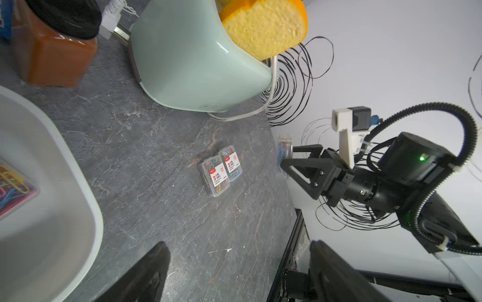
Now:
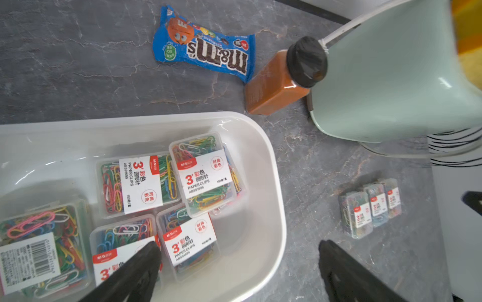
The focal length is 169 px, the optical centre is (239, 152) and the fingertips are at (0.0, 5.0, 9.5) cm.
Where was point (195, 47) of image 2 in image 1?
out of view
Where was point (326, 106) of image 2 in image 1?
[154, 74]
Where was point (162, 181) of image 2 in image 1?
out of view
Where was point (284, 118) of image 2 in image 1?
[107, 92]
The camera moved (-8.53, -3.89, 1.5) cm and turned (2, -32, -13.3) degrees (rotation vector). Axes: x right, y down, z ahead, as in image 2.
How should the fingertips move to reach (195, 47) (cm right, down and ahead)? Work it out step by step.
Same point in image 1: out of view, so can't triangulate
Depth by eye ≈ 20.3 cm
Right of the camera ≈ -5.2 cm
Down from the camera ≈ -11.9 cm
From the fingertips = (right, down, depth) − fingertips = (-5.2, -11.9, 20.3) − (0.0, 5.0, 9.5) = (-5.2, -16.9, 10.8) cm
Would closing now pinch that exact spot? no
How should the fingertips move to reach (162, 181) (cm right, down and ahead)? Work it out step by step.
Same point in image 1: out of view, so can't triangulate
Depth by eye ≈ 16.7 cm
Right of the camera ≈ -7.6 cm
Down from the camera ≈ 2.6 cm
From the fingertips = (right, down, depth) − fingertips = (-7.6, 2.6, 16.7) − (0.0, 5.0, 9.5) = (-7.6, -2.4, 7.2) cm
Would closing now pinch that exact spot? no
